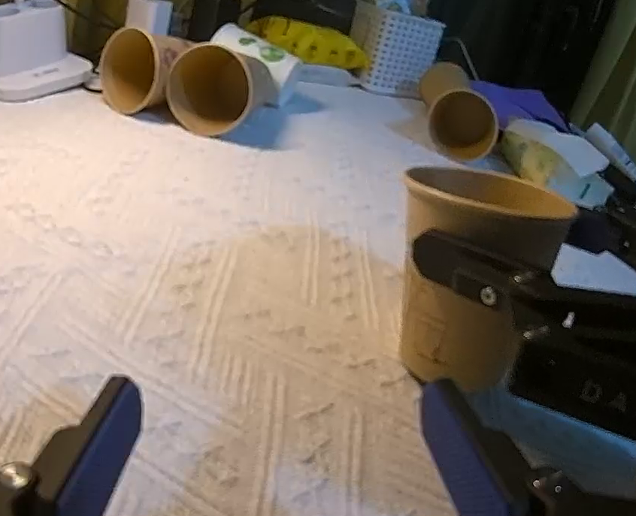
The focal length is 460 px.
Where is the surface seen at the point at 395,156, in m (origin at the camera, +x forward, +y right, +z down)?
(0.419, 0.072, -0.094)

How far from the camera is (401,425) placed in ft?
0.592

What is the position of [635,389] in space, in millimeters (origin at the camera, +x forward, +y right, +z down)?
(104, 91, 36)

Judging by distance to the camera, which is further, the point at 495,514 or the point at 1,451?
the point at 1,451

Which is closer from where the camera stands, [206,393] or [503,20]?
[206,393]

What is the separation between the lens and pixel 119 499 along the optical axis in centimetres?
12.1

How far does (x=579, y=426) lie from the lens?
0.680 ft

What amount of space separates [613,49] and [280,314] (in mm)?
1193

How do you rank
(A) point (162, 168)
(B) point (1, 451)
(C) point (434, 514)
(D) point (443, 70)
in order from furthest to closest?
(D) point (443, 70) > (A) point (162, 168) > (C) point (434, 514) > (B) point (1, 451)

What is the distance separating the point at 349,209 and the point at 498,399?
0.163 meters

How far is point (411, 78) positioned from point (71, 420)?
1.937ft

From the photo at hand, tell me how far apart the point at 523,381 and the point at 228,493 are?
0.100 meters

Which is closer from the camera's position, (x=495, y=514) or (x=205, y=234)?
(x=495, y=514)

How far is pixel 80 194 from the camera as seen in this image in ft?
0.790

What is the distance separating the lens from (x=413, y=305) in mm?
193

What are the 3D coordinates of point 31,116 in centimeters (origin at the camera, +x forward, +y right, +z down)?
(30.5, -22.6, -11.6)

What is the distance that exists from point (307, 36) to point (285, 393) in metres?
0.467

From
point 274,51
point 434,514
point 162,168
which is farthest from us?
point 274,51

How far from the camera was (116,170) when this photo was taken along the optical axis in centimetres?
27.3

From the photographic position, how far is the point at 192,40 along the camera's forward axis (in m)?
0.463

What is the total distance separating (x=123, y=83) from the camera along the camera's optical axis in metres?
0.354

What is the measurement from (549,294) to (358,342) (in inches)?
3.87

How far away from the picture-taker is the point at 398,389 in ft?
0.642
